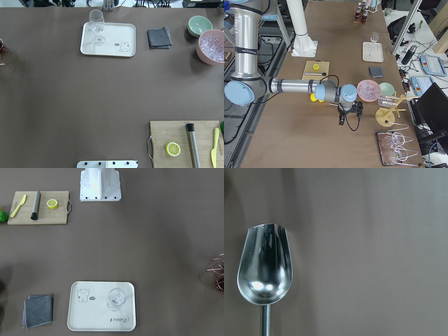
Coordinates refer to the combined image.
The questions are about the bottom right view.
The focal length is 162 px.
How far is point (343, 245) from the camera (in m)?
0.333
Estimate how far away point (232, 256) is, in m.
0.328
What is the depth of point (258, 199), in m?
0.321
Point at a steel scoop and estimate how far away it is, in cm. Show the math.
Position in the image: (264, 269)
Opposite edges: (237, 274), (290, 284)
Size in the image = sqrt((290 - 237)^2 + (284 - 274)^2) = 54 px
True size: about 9.7 cm
Distance = focal length * true size / size in the image = 162 * 9.7 / 54 = 29.1 cm
